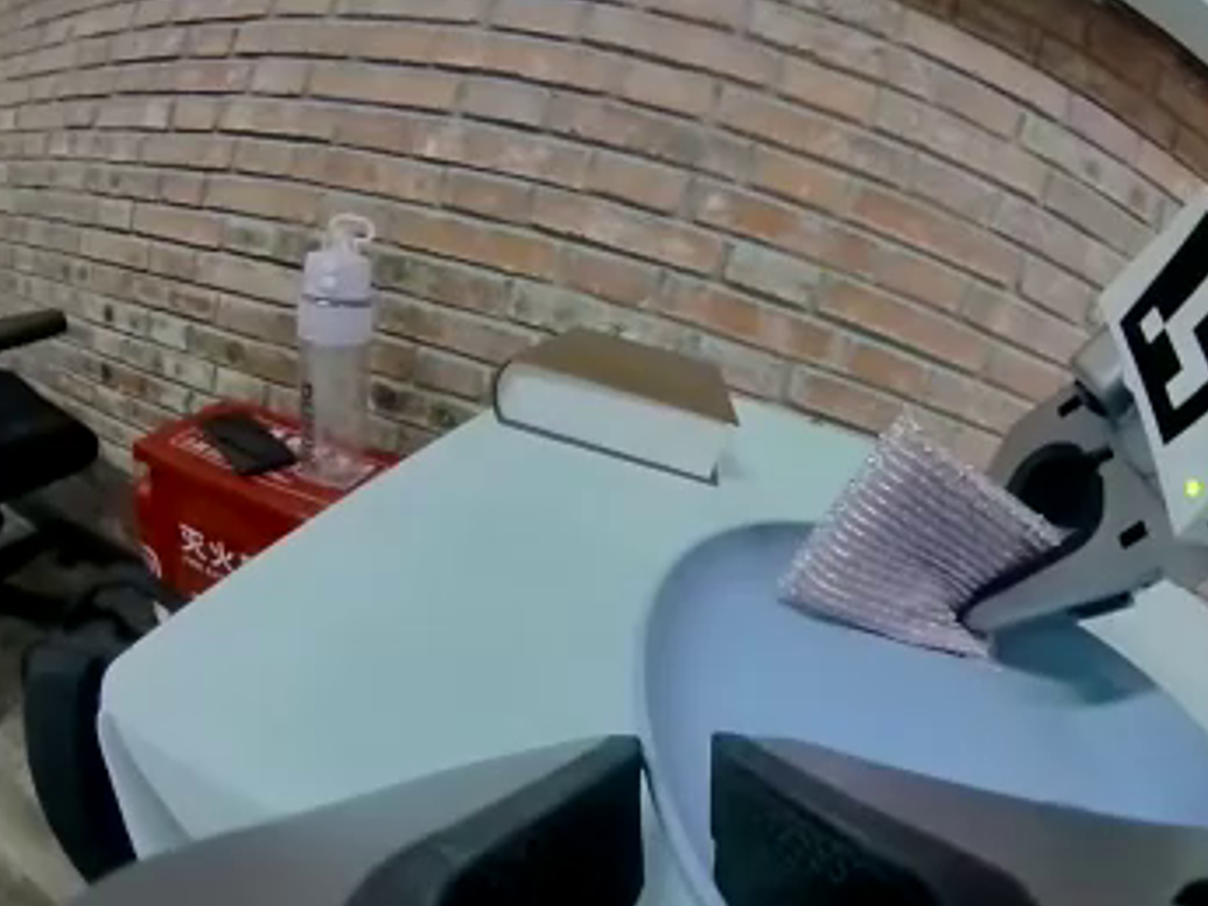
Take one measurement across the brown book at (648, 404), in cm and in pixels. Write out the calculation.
Physical size: about 15.8 cm
Edge pixels: (505, 364), (734, 429)
Size in pixels = sqrt((734 - 505)^2 + (429 - 364)^2) = 238 px
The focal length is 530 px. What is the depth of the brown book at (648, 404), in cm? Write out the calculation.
Distance from the camera = focal length * physical size / size in pixels = 530 * 15.8 / 238 = 35.2 cm
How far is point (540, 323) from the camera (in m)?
0.651
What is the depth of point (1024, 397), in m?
0.665
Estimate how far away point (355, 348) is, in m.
0.538
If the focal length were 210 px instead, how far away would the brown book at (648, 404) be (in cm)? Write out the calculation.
Distance from the camera = focal length * physical size / size in pixels = 210 * 15.8 / 238 = 13.9 cm
